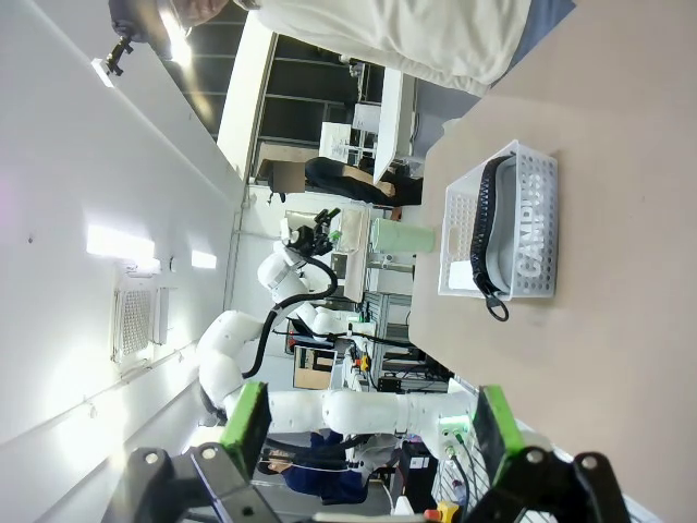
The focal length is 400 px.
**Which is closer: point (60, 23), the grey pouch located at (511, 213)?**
the grey pouch located at (511, 213)

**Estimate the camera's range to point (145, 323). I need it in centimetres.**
405 centimetres

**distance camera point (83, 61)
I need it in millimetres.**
2634 millimetres

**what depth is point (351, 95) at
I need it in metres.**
5.71 metres

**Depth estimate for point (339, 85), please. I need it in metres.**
5.68 metres

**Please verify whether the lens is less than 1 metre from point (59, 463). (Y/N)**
N

